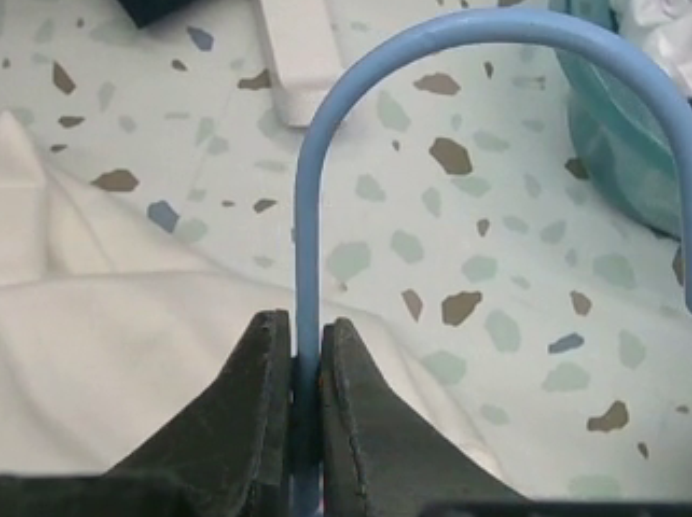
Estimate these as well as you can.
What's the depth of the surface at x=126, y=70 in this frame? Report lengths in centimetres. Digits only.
37.5
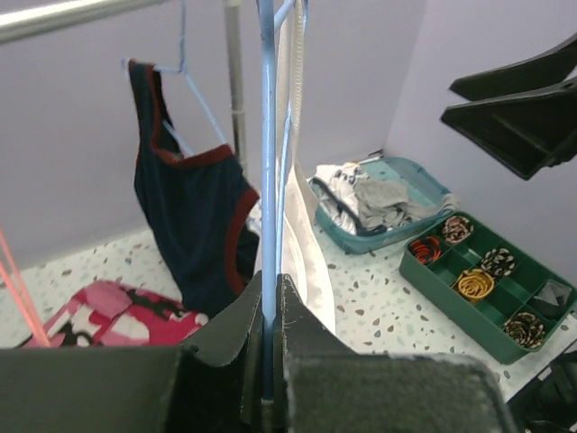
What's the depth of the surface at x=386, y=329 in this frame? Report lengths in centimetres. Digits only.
71.6
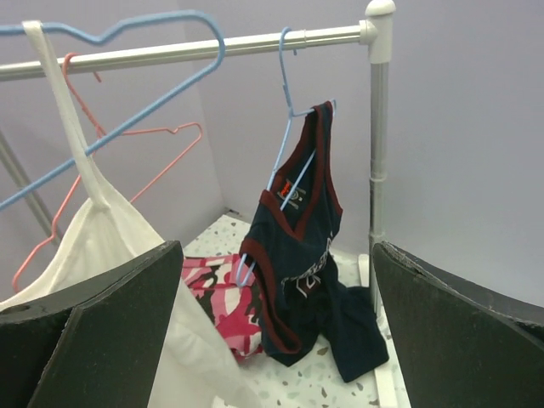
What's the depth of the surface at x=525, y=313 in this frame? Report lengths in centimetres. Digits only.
7.0
